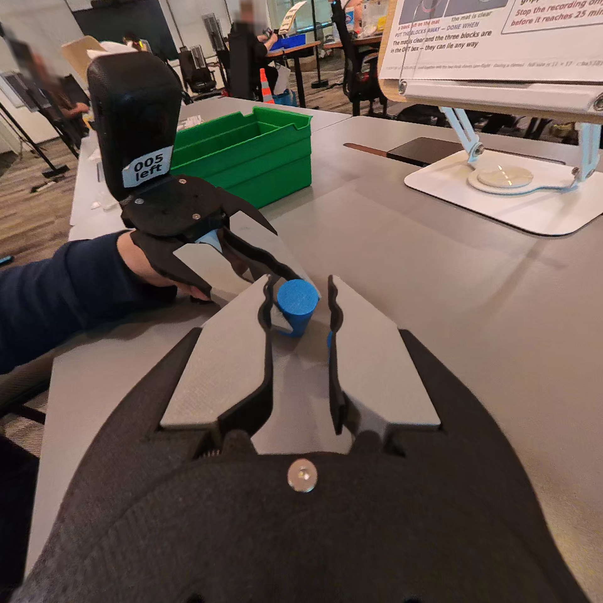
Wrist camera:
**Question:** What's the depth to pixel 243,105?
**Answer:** Approx. 111.6cm.

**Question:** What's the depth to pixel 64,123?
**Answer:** Approx. 268.2cm.

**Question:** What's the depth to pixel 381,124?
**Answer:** Approx. 62.7cm.

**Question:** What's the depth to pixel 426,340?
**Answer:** Approx. 21.5cm.

